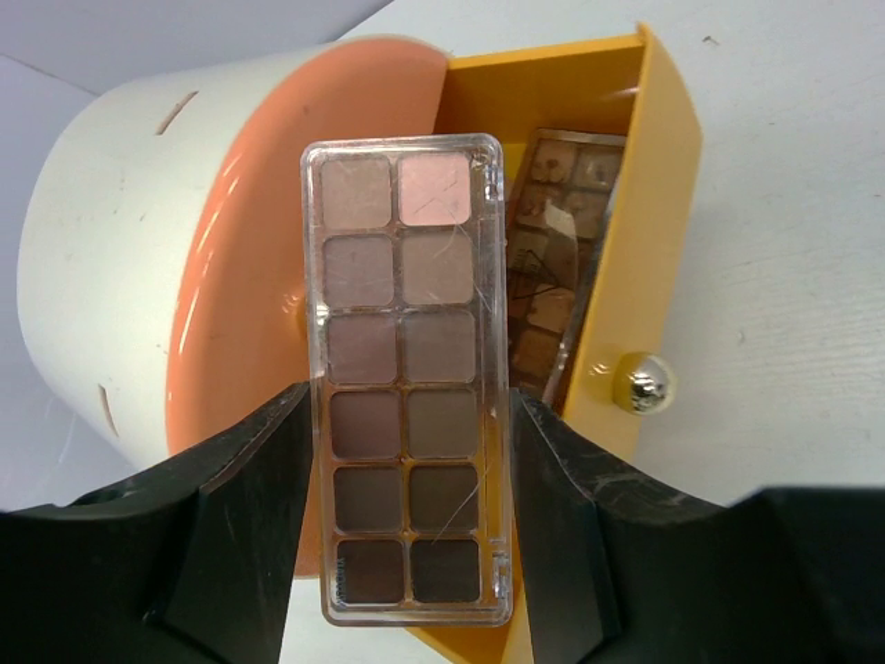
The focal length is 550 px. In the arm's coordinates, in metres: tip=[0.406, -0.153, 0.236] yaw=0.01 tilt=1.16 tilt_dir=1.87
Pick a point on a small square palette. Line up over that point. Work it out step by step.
Small square palette: pixel (404, 213)
Spot straight below the gripper: (412, 398)
Gap right in the picture ≈ 0.009 m
Gap up in the picture ≈ 0.046 m
Picture right, in the arm's axes = (cos(yaw), sin(yaw)) = (cos(0.01), sin(0.01)) = (1.000, 0.010)
Picture up, in the arm's axes = (-sin(yaw), cos(yaw)) = (-0.010, 1.000)
Move = gap right · picture right + gap up · picture up = 0.009 · (1.000, 0.010) + 0.046 · (-0.010, 1.000) = (0.009, 0.046) m
Goal = tip + move = (0.406, -0.153) + (0.009, 0.046) = (0.415, -0.107) m
Length of the move = √(0.009² + 0.046²) = 0.047 m
Lined up to begin with (within 0.02 m)? 0.047 ≥ 0.02, so no
